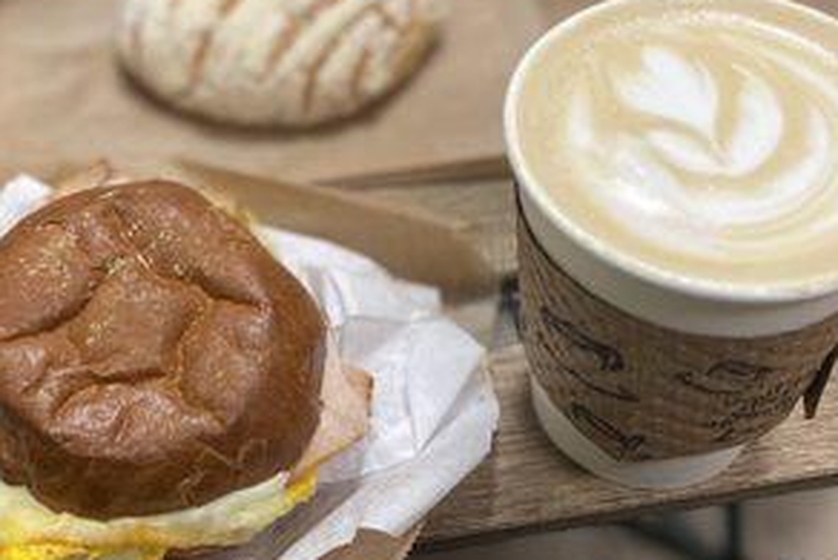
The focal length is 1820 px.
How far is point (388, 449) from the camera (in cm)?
47.2
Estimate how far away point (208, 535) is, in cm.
44.2
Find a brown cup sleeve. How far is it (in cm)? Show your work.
Position in the image: (661, 369)
Edge pixels: (523, 340), (816, 400)
Size in pixels = sqrt((816 - 523)^2 + (400 - 340)^2) = 299 px
Real size: about 7.1 cm
Depth = focal length * real size / size in pixels = 1820 * 7.1 / 299 = 43.2 cm
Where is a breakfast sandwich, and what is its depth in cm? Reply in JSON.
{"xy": [139, 400], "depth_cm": 43.9}
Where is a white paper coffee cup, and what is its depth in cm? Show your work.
Position in the image: (678, 285)
Edge pixels: (586, 463), (816, 15)
Size in pixels = sqrt((816 - 586)^2 + (463 - 15)^2) = 504 px
Real size: about 11.2 cm
Depth = focal length * real size / size in pixels = 1820 * 11.2 / 504 = 40.4 cm
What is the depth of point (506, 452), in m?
0.495
